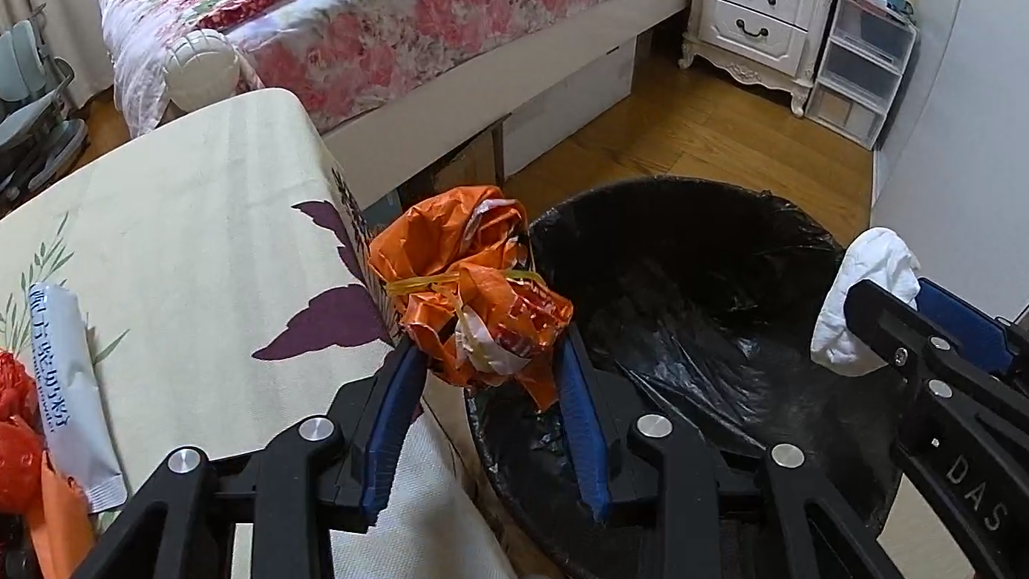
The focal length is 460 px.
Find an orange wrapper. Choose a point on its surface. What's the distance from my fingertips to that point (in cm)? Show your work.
Where the fingertips would meet: at (483, 348), depth: about 13.1 cm
Orange wrapper: at (454, 257), depth: about 11.7 cm
Forward = object depth - fingertip depth = 11.7 - 13.1 = -1.4 cm
Right of the fingertips: about -0.7 cm
Down from the fingertips: about -2.8 cm
Straight-line distance = sqrt(forward^2 + right^2 + down^2) = sqrt((-1.4)^2 + (-0.7)^2 + (-2.8)^2) = 3.2 cm
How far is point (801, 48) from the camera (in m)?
1.226
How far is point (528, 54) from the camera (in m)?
0.917
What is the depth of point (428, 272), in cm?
11.8
